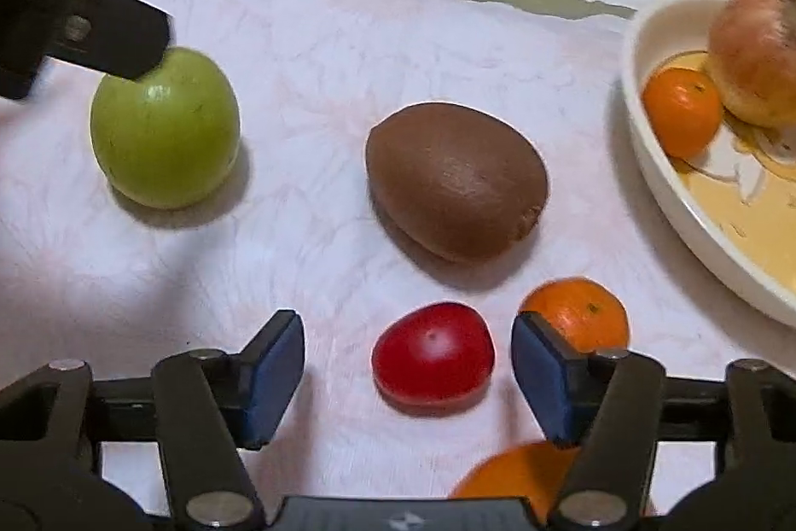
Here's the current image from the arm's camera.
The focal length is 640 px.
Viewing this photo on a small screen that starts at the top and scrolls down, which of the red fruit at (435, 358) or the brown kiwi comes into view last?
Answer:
the red fruit
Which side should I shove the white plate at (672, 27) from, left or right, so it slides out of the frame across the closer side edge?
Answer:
left
